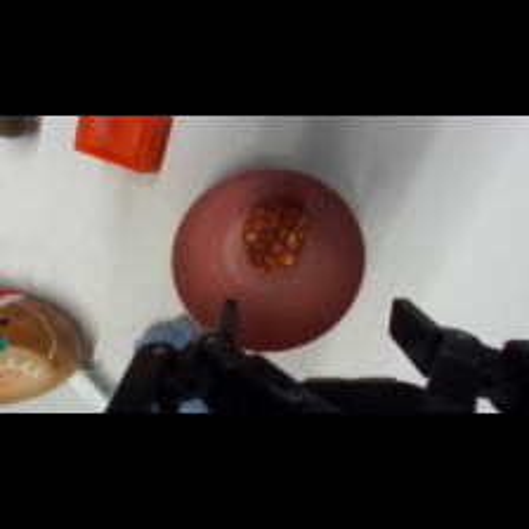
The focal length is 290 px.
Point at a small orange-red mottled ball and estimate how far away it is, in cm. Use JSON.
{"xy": [275, 234], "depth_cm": 28.2}
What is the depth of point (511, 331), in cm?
35.9
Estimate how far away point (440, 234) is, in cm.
31.9
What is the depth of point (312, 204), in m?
0.27
